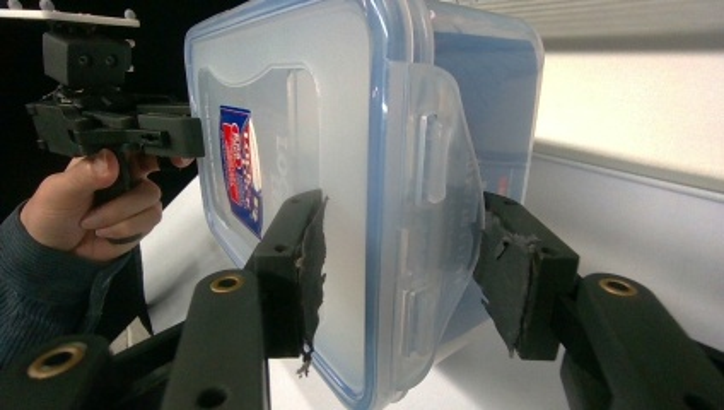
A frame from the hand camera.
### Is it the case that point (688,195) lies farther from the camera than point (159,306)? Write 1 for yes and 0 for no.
0

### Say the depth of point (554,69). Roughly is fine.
25 centimetres

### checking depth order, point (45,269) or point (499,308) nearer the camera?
Point (499,308)

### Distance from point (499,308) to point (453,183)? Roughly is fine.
3 centimetres

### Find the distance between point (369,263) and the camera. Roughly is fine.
8 centimetres

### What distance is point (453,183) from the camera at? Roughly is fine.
9 centimetres

